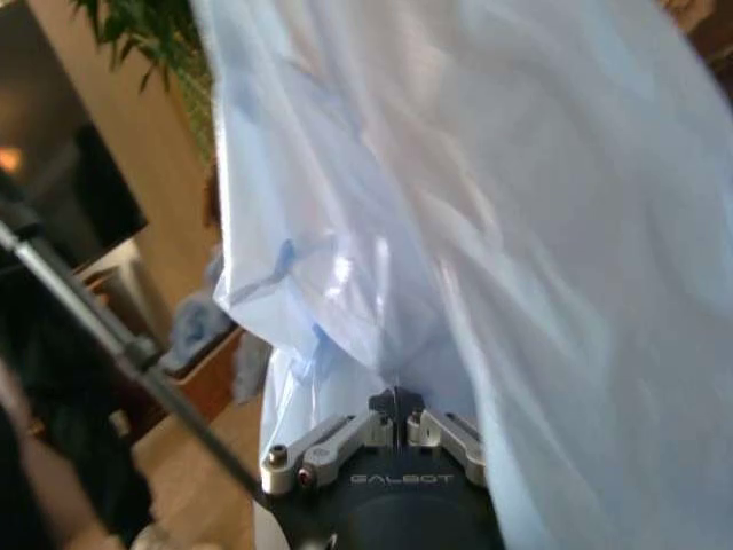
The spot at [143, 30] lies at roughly 1.76 metres from the camera.
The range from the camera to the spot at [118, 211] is 2.07 metres.
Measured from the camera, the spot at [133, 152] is 2.29 metres away.
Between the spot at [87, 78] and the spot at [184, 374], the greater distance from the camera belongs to the spot at [87, 78].
